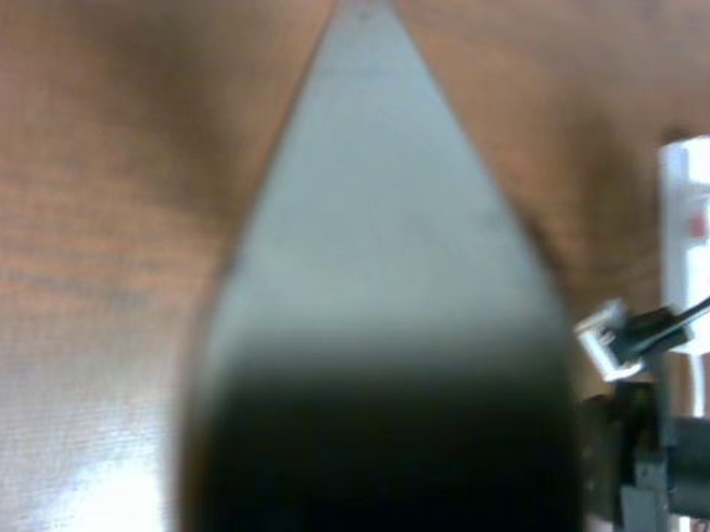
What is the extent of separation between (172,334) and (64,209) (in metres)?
0.086

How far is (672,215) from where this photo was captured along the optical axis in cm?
46.1

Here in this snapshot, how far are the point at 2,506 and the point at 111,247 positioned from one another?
13.7 cm

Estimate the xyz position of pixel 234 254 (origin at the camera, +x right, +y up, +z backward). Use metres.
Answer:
(-0.071, 0.007, -0.283)

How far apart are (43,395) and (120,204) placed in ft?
0.343

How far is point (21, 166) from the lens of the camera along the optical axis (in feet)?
0.768

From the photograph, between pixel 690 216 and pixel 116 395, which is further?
pixel 690 216

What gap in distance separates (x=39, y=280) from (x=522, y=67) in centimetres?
37.1

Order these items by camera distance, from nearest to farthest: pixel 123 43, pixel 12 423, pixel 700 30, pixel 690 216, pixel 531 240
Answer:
pixel 12 423 → pixel 123 43 → pixel 531 240 → pixel 690 216 → pixel 700 30

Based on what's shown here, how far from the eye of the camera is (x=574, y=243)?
0.415 m

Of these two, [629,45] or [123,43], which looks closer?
[123,43]

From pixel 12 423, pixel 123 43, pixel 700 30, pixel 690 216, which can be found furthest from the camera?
pixel 700 30

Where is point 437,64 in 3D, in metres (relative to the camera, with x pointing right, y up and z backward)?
(0.060, 0.147, -0.349)

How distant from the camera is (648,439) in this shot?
0.883ft

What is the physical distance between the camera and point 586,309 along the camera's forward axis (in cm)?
42.3

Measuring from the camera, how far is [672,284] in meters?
0.467

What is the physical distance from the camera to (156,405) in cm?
26.3

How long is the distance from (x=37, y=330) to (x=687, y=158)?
0.534 m

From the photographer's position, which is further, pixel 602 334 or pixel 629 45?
pixel 629 45

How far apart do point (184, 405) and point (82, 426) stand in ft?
0.168

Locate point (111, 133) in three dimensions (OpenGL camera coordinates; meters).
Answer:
(-0.129, 0.070, -0.253)

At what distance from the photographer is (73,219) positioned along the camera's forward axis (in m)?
0.245

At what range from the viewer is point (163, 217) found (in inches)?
10.42
